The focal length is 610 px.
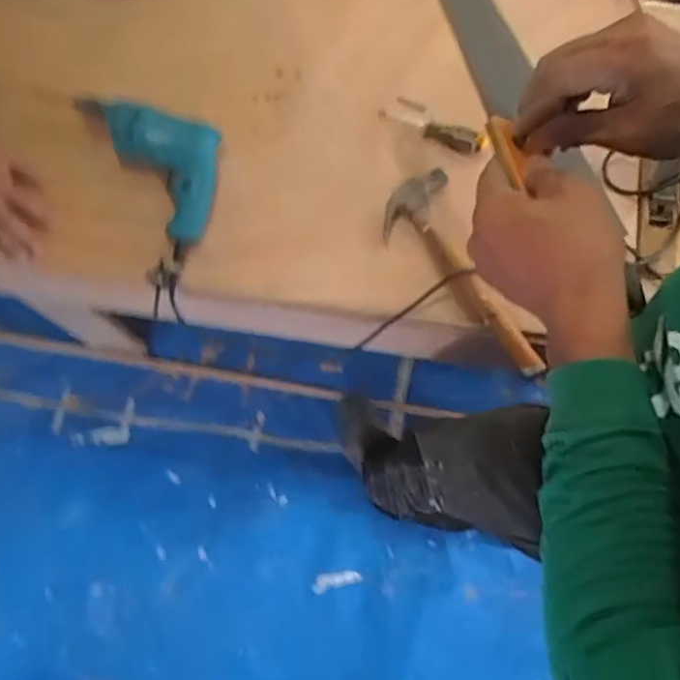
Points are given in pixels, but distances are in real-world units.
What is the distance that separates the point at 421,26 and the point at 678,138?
0.642 meters

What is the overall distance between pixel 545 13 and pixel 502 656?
1231 millimetres

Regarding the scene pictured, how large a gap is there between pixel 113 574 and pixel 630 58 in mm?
1389

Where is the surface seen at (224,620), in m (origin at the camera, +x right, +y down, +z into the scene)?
(-0.247, 0.602, 1.320)

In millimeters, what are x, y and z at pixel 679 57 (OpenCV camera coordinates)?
(207, -172, 374)

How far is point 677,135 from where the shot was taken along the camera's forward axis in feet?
1.299

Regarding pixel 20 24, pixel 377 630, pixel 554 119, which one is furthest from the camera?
pixel 377 630

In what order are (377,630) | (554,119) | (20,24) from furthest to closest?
(377,630) → (20,24) → (554,119)

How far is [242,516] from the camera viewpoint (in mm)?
1355

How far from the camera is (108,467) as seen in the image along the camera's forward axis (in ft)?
4.716

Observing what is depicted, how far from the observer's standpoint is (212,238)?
33.59 inches

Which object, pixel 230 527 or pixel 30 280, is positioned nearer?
pixel 30 280

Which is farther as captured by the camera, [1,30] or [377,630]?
[377,630]

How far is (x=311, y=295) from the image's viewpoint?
88.4 centimetres

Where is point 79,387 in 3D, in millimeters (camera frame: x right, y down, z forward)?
(-601, 110, 1419)

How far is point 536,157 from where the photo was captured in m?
0.442

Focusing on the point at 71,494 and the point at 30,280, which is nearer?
the point at 30,280

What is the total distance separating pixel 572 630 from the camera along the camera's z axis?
0.304m

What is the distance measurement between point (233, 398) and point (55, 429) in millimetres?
433

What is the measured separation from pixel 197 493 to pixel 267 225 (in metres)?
0.749

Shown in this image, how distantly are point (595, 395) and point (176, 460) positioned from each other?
1.222 m

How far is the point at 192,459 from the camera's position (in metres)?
1.416

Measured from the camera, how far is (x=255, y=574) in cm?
133.0
